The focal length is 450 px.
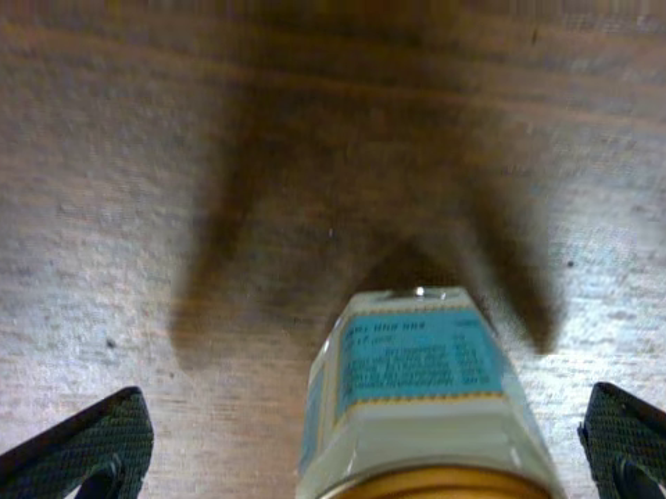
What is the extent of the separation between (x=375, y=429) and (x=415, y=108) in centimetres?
5.2

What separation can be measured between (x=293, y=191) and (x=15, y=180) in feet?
0.17

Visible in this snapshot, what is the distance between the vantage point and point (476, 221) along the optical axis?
0.09 m

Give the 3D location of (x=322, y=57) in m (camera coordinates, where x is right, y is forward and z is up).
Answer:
(-0.002, 0.073, 0.031)

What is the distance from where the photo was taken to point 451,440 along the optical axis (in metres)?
0.06

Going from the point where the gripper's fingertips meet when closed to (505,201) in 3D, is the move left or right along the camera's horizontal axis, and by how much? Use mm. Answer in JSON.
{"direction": "right", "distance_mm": 26}

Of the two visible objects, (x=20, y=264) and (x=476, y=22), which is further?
(x=20, y=264)

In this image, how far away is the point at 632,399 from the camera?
0.08 metres

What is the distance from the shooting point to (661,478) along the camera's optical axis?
2.64 inches

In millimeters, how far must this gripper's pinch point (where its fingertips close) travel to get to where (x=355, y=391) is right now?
28

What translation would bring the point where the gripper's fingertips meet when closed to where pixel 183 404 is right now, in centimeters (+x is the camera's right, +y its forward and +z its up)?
(-4.4, 2.0, -0.5)

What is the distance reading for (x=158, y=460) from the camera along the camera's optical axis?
12.7cm

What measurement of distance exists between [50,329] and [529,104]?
110 millimetres

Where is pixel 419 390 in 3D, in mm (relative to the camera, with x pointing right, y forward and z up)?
(13, 67, -21)

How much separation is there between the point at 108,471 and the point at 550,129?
0.10 meters

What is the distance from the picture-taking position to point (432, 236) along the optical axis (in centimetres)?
8.8

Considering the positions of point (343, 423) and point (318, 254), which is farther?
point (318, 254)

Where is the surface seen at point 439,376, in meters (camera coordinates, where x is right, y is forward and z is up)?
(0.017, 0.069, -0.020)

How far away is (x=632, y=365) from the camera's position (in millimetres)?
101

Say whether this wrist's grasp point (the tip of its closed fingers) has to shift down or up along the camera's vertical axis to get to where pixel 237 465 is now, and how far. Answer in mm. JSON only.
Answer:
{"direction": "down", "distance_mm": 25}

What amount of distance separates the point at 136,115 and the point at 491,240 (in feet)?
0.23

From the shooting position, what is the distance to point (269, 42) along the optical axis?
0.239 feet

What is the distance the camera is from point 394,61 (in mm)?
73

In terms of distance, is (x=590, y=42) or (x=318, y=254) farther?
(x=318, y=254)

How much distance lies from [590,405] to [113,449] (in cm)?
9.4
